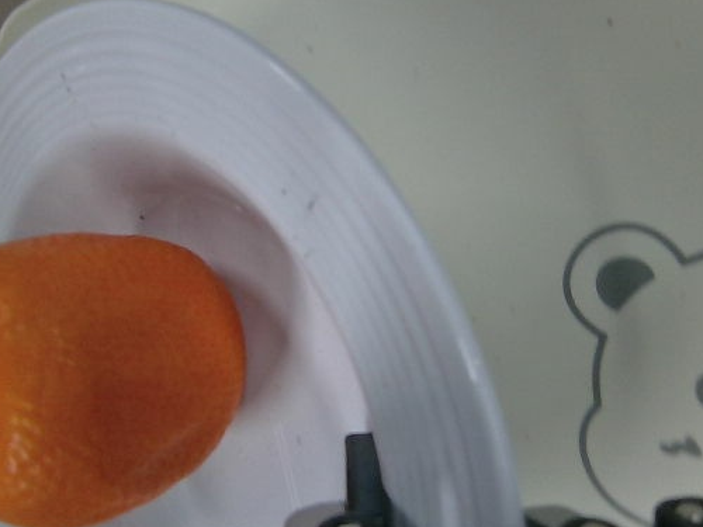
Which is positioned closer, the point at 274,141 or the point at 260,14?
the point at 274,141

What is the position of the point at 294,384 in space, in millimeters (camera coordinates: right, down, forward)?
(-14, 31, 166)

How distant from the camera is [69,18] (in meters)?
0.14

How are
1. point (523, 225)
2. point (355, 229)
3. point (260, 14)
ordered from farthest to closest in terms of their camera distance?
point (260, 14), point (523, 225), point (355, 229)

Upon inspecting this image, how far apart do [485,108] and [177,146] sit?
0.369ft

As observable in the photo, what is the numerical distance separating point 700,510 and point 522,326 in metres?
0.11

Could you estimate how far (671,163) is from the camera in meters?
0.19

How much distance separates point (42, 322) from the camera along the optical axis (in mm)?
131

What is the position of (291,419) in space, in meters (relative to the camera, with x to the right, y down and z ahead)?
(-0.015, 0.040, 0.169)

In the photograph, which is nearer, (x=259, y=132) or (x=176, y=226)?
(x=259, y=132)

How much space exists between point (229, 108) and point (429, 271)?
0.05 m

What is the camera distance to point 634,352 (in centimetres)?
19.9

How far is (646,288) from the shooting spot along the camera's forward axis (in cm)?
19.5

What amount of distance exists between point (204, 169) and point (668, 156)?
13.2 cm

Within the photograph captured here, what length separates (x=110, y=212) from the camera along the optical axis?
179 mm

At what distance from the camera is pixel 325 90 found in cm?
24.0

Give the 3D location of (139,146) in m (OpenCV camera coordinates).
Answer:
(-0.048, -0.027, 0.148)

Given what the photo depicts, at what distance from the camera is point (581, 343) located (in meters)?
0.21

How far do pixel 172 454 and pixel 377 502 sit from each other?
0.152 ft

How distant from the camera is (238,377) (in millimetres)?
165

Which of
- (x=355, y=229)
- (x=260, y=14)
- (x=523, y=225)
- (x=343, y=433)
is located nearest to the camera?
(x=355, y=229)

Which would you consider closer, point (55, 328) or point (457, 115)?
point (55, 328)
